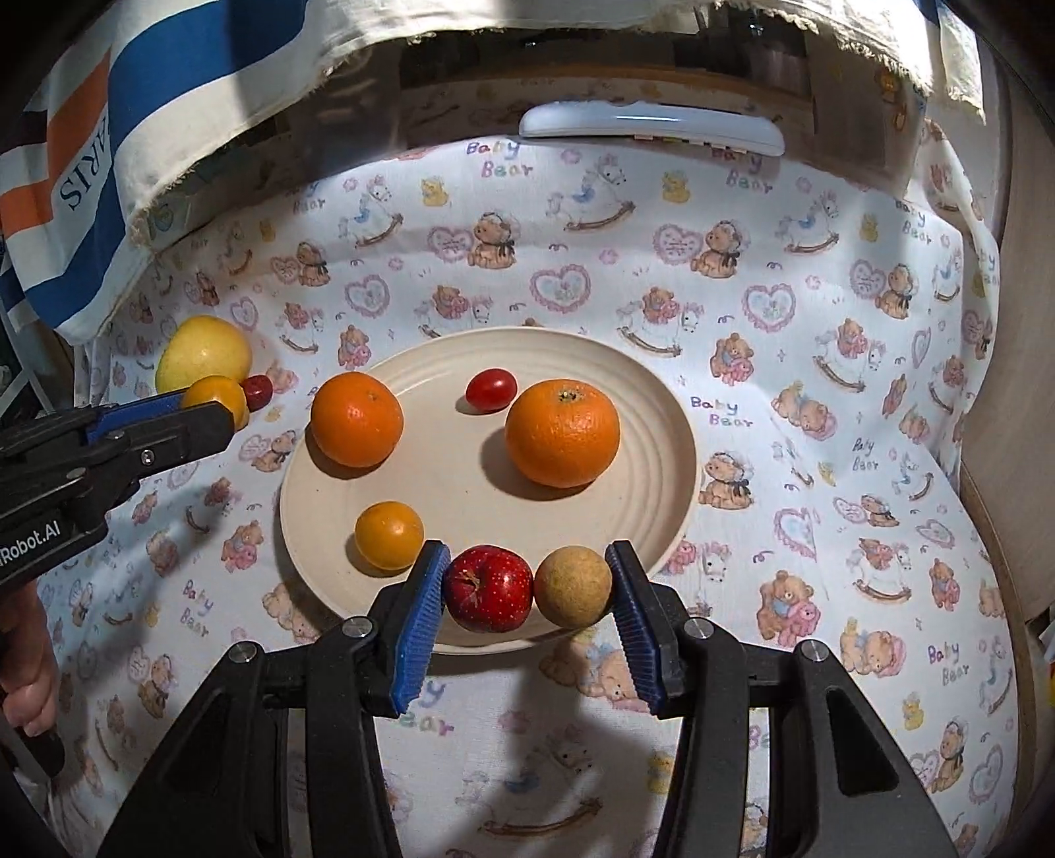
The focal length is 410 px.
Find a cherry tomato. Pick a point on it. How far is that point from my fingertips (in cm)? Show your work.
Where the fingertips would meet: at (530, 556), depth ~ 12.9 cm
Cherry tomato: at (490, 389), depth ~ 21.5 cm
Ahead = object depth - fingertip depth = 21.5 - 12.9 = 8.6 cm
Right of the fingertips ~ -2.1 cm
Down from the fingertips ~ -6.6 cm
Distance = sqrt(ahead**2 + right**2 + down**2) = sqrt(8.6**2 + (-2.1)**2 + (-6.6)**2) = 11.0 cm
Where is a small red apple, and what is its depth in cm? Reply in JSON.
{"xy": [487, 588], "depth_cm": 10.1}
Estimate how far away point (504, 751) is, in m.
0.109
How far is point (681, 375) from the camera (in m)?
0.240
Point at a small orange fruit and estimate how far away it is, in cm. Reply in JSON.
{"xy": [390, 534], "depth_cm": 14.5}
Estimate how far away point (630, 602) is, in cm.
9.0
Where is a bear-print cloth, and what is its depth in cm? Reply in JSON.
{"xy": [823, 330], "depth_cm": 19.5}
